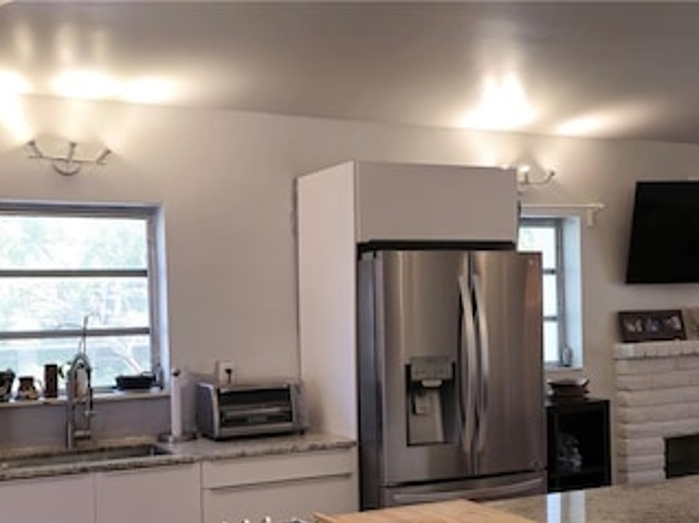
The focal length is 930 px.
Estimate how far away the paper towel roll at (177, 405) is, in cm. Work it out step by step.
Edges: (176, 369), (176, 441)
True size ≈ 32.8 cm
Apparent size = 441 − 369 = 72 px
Distance from the camera = focal length × true size ÷ apparent size = 930 × 32.8 ÷ 72 = 423.7 cm
